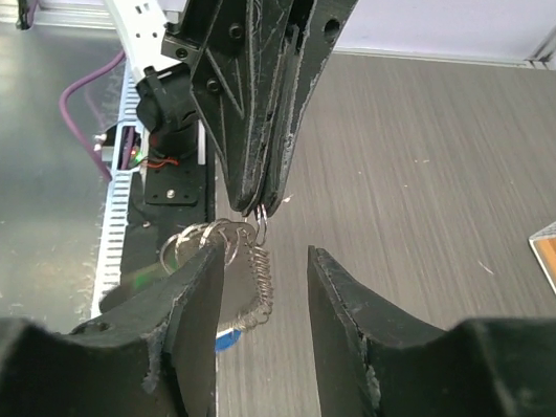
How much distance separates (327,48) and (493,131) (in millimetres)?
647

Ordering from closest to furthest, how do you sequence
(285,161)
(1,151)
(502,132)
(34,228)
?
(285,161)
(34,228)
(1,151)
(502,132)

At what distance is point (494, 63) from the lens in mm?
811

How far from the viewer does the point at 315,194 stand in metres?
0.586

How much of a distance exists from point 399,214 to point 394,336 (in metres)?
0.546

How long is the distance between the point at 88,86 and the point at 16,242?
267 millimetres

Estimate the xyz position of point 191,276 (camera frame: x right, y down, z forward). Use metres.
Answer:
(-0.023, 0.018, 0.108)

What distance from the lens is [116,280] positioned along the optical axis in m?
0.478

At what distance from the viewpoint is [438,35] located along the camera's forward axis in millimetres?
825

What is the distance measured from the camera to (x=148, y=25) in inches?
17.48

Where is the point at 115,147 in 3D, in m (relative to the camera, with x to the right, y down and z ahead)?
(-0.229, -0.087, 0.573)

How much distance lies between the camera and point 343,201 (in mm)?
587

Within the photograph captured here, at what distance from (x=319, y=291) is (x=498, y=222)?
0.593 metres

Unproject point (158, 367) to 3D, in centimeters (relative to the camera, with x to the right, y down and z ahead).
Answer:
(-1.9, 2.5, 6.5)

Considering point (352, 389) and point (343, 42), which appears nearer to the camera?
point (352, 389)

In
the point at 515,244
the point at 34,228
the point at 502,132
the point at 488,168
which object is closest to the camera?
the point at 34,228

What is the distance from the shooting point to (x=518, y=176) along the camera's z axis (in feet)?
2.179

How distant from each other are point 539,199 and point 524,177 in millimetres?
43

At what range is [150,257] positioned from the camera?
496 mm

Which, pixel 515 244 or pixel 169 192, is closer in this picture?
pixel 169 192

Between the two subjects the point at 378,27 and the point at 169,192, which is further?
the point at 378,27

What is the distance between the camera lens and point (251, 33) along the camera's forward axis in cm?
15.6

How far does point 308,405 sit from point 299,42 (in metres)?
0.399
